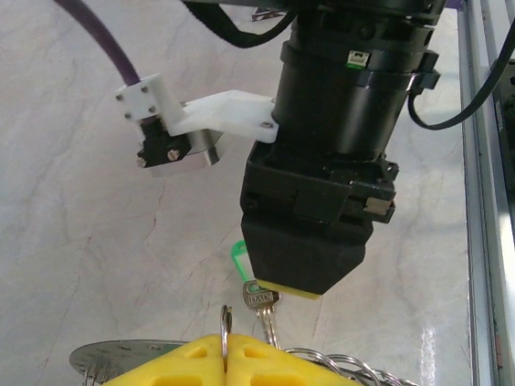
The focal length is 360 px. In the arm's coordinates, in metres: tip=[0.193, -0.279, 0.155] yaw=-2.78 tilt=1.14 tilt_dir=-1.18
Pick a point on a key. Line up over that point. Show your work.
Key: at (258, 301)
Going straight down, the gripper lands: below the picture
Offset right in the picture ≈ 0.014 m
Offset up in the picture ≈ 0.080 m
Picture right, in the arm's axes = (cos(yaw), sin(yaw)) = (cos(-2.78), sin(-2.78)) = (-0.935, -0.354)
Picture up, in the arm's axes = (-sin(yaw), cos(yaw)) = (0.354, -0.935)
Move = offset right * picture right + offset up * picture up = 0.014 * (-0.935, -0.354) + 0.080 * (0.354, -0.935) = (0.015, -0.080) m
Goal = tip + move = (0.193, -0.279) + (0.015, -0.080) = (0.208, -0.359) m
Length of the move = sqrt(0.015^2 + (-0.080)^2) = 0.081 m
Lined up before moving (within 0.02 m)? 0.081 >= 0.02, so no
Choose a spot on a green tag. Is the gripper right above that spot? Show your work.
Green tag: at (237, 255)
Going straight down, the gripper lands: below the picture
Offset right in the picture ≈ 0.001 m
Offset up in the picture ≈ 0.119 m
Picture right, in the arm's axes = (cos(yaw), sin(yaw)) = (cos(-2.78), sin(-2.78)) = (-0.935, -0.354)
Picture up, in the arm's axes = (-sin(yaw), cos(yaw)) = (0.354, -0.935)
Move = offset right * picture right + offset up * picture up = 0.001 * (-0.935, -0.354) + 0.119 * (0.354, -0.935) = (0.041, -0.112) m
Goal = tip + move = (0.193, -0.279) + (0.041, -0.112) = (0.234, -0.391) m
Length of the move = sqrt(0.041^2 + (-0.112)^2) = 0.119 m
Lined up (within 0.02 m)? 0.119 >= 0.02, so no
